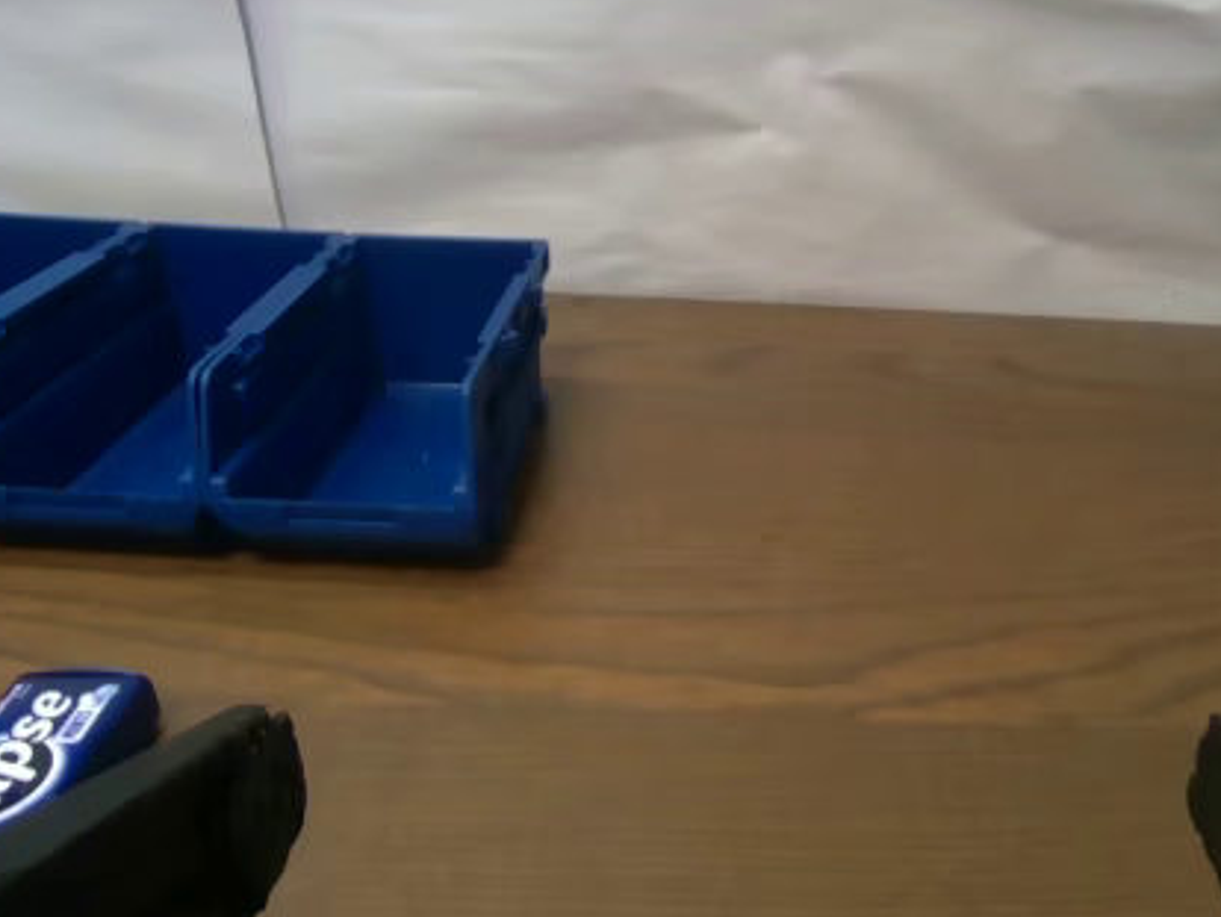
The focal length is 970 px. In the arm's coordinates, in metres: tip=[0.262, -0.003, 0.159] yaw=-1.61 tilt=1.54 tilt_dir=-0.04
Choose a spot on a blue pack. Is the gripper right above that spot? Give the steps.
Blue pack: at (69, 723)
Where the gripper would land: below the image
Gap right in the image ≈ -0.190 m
Gap up in the image ≈ 0.116 m
Image right, in the arm's axes = (cos(yaw), sin(yaw)) = (cos(-1.61), sin(-1.61)) = (-0.039, -0.999)
Image up, in the arm's axes = (-sin(yaw), cos(yaw)) = (0.999, -0.039)
Move = gap right * image right + gap up * image up = -0.190 * (-0.039, -0.999) + 0.116 * (0.999, -0.039) = (0.123, 0.185) m
Goal = tip + move = (0.262, -0.003) + (0.123, 0.185) = (0.385, 0.182) m
Length of the move = sqrt(0.123^2 + 0.185^2) = 0.222 m
Lined up (within 0.02 m)? 0.222 >= 0.02, so no
